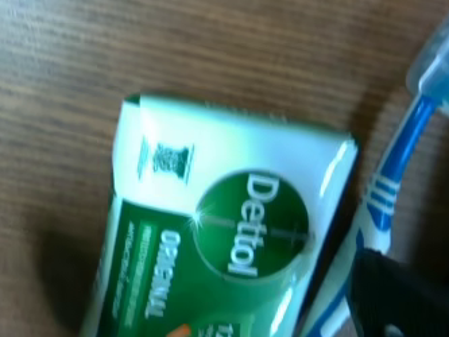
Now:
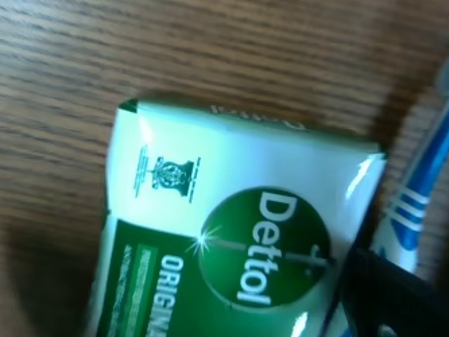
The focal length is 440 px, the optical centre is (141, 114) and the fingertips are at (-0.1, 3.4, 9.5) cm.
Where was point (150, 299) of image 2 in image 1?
[151, 270]
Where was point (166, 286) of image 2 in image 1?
[165, 259]
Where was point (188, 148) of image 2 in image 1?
[184, 137]
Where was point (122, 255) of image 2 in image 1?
[126, 231]
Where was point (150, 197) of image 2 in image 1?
[151, 179]
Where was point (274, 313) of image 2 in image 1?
[260, 283]
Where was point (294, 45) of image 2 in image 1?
[279, 48]
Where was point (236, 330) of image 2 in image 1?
[227, 299]
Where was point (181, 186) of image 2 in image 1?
[178, 170]
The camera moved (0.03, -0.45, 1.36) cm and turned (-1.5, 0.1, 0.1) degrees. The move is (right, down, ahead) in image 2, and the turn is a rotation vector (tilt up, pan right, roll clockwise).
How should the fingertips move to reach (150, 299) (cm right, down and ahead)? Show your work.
In image 1: (151, 270)
Lens distortion: small
Without the rotation = (151, 270) rotated by (1.5, -0.1, -0.1) degrees = (150, 257)
Shift in y = 257 - 299 = -42 px
Pixels from centre = 257 - 114 = 143 px
Depth = (focal length · move down - pixels from centre · move ahead) / shift = (440 · (-0.45) - 143 · 1.36) / (-42) = (-198 - 194.48) / (-42) = -392.48 / (-42) = 9.3 cm
Right of the camera = (x - centre x) · depth / focal length = (150 - 141) · 9.3 / 440 = 0.2 cm
Down from the camera = (y - centre y) · depth / focal length = (299 - 114) · 9.3 / 440 = 3.9 cm
Offset = (right, down, depth) - fingertips = (0.2, 3.9, 9.3) - (-0.1, 3.4, 9.5) = (0.3, 0.5, -0.2) cm
Between the fingers? yes
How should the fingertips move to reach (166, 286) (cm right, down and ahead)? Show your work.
In image 1: (165, 259)
Lens distortion: small
Without the rotation = (165, 259) rotated by (1.5, -0.1, -0.1) degrees = (164, 246)
Shift in y = 246 - 286 = -40 px
Pixels from centre = 246 - 114 = 132 px
Depth = (focal length · move down - pixels from centre · move ahead) / shift = (440 · (-0.45) - 132 · 1.36) / (-40) = (-198 - 179.52) / (-40) = -377.52 / (-40) = 9.4 cm
Right of the camera = (x - centre x) · depth / focal length = (166 - 141) · 9.4 / 440 = 0.5 cm
Down from the camera = (y - centre y) · depth / focal length = (286 - 114) · 9.4 / 440 = 3.7 cm
Offset = (right, down, depth) - fingertips = (0.5, 3.7, 9.4) - (-0.1, 3.4, 9.5) = (0.6, 0.3, -0.1) cm
Between the fingers? yes
